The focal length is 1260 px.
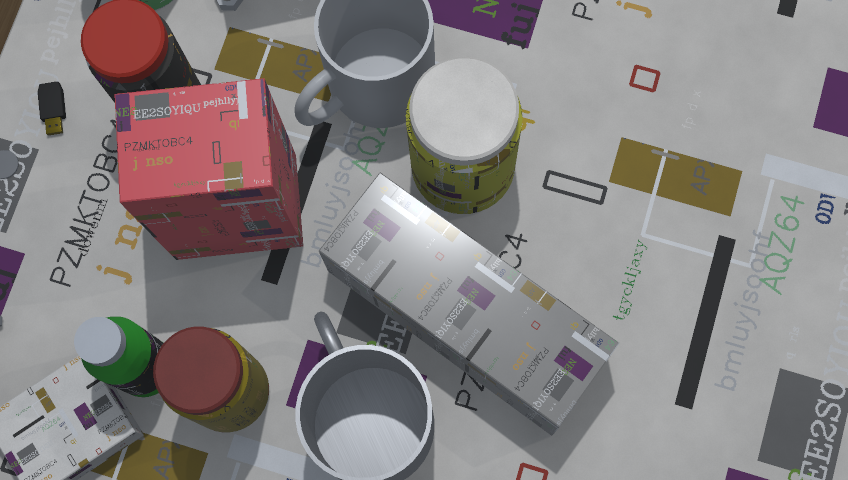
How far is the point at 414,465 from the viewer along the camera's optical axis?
2.778 feet

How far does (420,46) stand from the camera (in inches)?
38.16

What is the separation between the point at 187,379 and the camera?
2.613ft

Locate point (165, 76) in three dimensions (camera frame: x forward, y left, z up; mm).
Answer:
(851, 175, 111)

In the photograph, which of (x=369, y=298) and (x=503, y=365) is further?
(x=369, y=298)

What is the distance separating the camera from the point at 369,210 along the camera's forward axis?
872 millimetres

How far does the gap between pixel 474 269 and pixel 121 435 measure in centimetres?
27.3

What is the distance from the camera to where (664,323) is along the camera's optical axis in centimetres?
91.8

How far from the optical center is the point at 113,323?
80.1cm

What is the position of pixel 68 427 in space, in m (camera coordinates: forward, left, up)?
(0.882, 0.250, -0.132)

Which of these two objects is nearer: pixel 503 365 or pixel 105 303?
pixel 503 365

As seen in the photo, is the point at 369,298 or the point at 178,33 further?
the point at 178,33

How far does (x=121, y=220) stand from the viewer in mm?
947

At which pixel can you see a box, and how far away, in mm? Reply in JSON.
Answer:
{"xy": [467, 303], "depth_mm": 855}

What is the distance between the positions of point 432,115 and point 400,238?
3.75 inches

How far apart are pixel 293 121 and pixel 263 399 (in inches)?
8.53

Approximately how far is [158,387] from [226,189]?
5.27 inches

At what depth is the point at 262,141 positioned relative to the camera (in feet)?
2.580

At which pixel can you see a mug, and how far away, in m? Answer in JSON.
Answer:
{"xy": [369, 52], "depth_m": 0.969}
